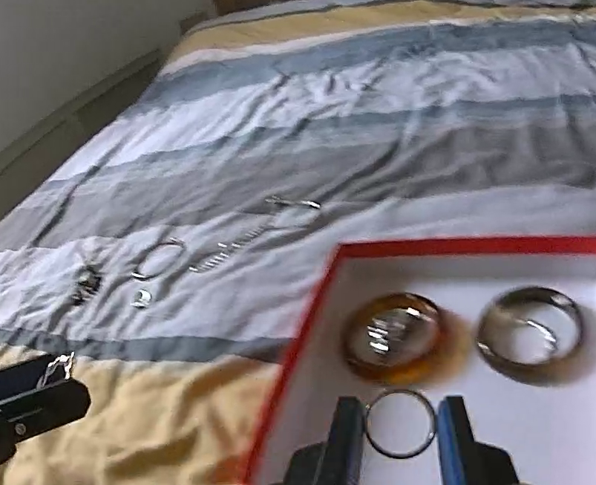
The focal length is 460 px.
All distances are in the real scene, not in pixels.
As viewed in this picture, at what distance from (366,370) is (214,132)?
25.24 inches

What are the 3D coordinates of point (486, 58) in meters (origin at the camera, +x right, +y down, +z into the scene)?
(0.345, -0.368, 0.781)

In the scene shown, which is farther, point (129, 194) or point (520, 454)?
point (129, 194)

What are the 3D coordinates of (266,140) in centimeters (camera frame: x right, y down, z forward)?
(-5.2, -15.6, 69.5)

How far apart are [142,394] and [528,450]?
292mm

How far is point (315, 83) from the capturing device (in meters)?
0.911

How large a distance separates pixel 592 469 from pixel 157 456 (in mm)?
275

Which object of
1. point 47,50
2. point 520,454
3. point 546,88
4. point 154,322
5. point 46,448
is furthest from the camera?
point 47,50

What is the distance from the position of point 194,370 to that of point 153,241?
25.1 centimetres

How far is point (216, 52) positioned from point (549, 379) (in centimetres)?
148.7

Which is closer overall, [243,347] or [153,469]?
[153,469]

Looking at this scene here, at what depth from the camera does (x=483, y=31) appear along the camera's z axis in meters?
0.967

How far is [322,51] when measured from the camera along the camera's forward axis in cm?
115.3

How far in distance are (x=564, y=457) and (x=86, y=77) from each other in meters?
2.144

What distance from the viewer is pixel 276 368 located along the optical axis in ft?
1.060

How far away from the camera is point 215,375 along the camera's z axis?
0.332 metres

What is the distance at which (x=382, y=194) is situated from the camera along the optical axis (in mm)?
462

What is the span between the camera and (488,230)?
36.3 centimetres

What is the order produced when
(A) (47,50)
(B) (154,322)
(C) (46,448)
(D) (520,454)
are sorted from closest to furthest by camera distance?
(D) (520,454), (C) (46,448), (B) (154,322), (A) (47,50)

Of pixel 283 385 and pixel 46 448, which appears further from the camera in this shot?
pixel 46 448

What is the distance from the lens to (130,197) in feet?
2.321

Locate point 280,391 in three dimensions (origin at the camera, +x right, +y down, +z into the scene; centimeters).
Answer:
(-1.3, 9.2, 27.4)

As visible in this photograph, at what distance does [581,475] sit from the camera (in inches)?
7.25
